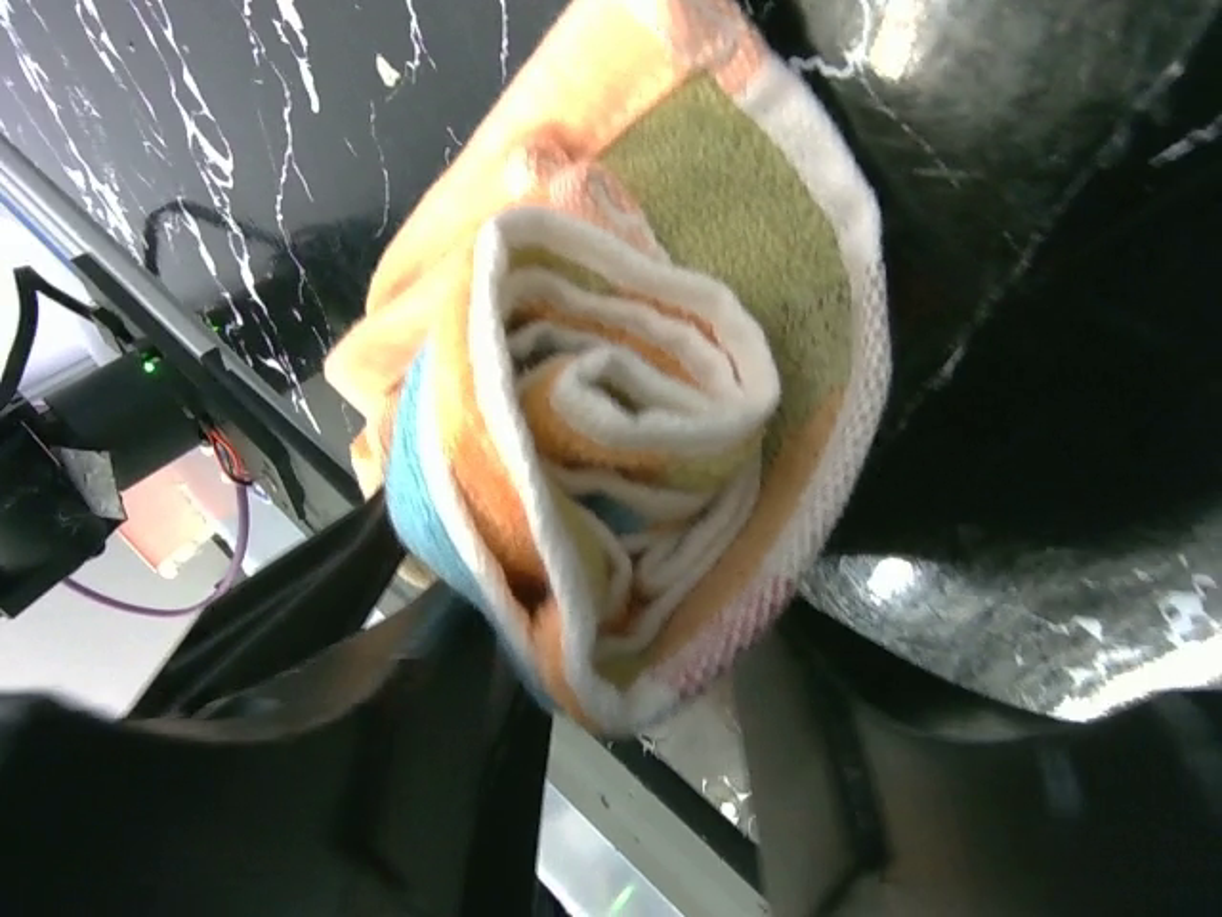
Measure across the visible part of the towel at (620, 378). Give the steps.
Physical span ~ 7.2 cm
Endpoints: (460, 591), (824, 110)
Span in the image = sqrt((824 - 460)**2 + (591 - 110)**2) = 603 px
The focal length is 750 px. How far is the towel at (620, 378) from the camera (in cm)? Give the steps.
Distance from the camera = focal length * physical span / span in the image = 750 * 7.2 / 603 = 9.0 cm
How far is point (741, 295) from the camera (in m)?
0.09
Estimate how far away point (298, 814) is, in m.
0.06
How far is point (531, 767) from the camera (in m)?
0.15
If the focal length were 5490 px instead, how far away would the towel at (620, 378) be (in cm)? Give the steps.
Distance from the camera = focal length * physical span / span in the image = 5490 * 7.2 / 603 = 65.6 cm
